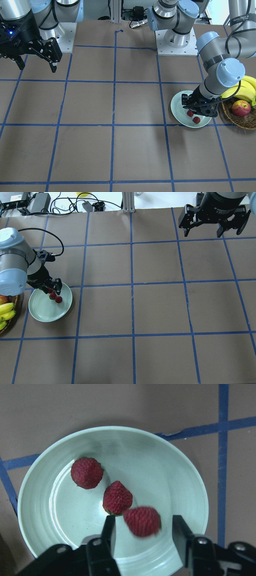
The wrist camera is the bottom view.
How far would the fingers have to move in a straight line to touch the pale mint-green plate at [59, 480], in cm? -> 9.9 cm
